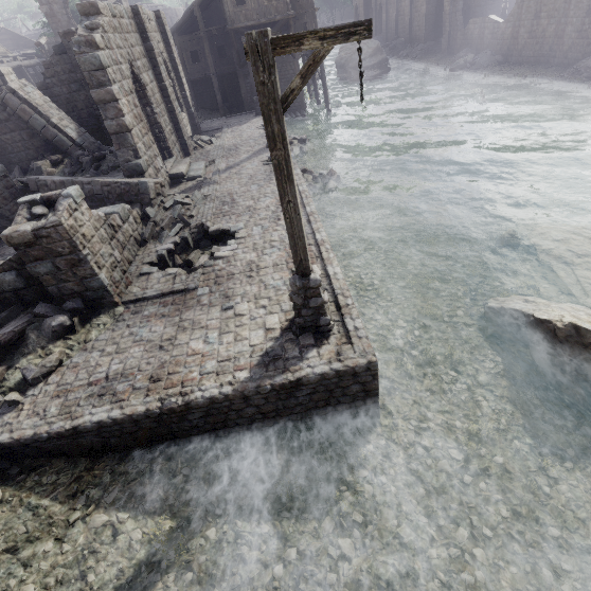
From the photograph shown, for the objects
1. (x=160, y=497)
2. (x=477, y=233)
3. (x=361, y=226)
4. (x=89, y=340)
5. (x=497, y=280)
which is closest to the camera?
(x=160, y=497)

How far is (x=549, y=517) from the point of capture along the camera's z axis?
206 inches

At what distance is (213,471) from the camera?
6.25m

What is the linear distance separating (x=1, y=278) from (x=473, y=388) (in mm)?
11125

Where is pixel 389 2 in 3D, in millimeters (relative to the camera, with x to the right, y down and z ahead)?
(14000, -43401, 51509)

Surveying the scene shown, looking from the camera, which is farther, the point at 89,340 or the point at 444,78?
the point at 444,78

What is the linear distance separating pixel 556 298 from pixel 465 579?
7.67m

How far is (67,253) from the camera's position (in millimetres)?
7817

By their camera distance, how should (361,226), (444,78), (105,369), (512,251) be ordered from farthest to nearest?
1. (444,78)
2. (361,226)
3. (512,251)
4. (105,369)

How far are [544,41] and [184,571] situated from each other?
40.4 m

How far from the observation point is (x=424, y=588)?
473 centimetres

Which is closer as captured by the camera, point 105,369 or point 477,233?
point 105,369

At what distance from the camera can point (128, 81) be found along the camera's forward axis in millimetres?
13907

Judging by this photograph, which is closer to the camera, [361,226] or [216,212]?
[216,212]

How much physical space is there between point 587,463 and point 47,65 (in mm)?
30473

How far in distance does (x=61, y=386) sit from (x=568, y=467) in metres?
9.73

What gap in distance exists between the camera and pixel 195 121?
2364 centimetres

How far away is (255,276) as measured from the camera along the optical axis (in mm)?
8881

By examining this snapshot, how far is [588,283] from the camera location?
908cm

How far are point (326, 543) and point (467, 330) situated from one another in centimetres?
601

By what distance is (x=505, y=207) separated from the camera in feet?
45.0

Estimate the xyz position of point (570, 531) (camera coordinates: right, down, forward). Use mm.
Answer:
(4323, 3708, 5061)

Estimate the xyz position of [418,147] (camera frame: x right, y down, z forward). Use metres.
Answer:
(7.68, -9.13, 21.12)
